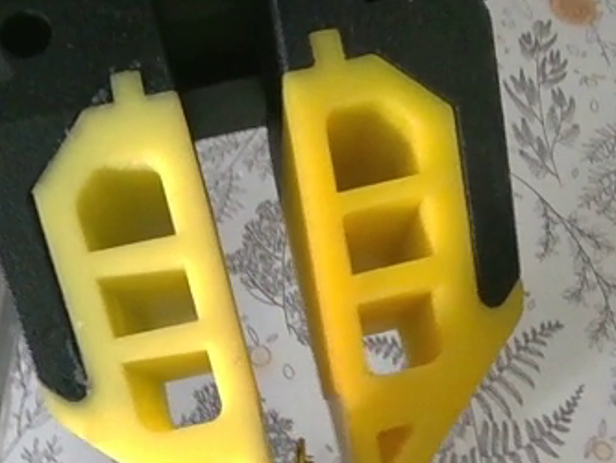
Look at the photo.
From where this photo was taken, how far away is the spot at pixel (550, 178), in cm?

About 35.9 centimetres.

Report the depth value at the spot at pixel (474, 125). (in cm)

About 9.4 centimetres.

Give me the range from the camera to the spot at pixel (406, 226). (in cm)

About 9.9 centimetres.

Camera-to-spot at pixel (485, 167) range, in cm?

About 9.5 centimetres.

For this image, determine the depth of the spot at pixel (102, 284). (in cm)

About 9.0 centimetres.

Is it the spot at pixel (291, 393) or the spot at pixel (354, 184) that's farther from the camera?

The spot at pixel (291, 393).

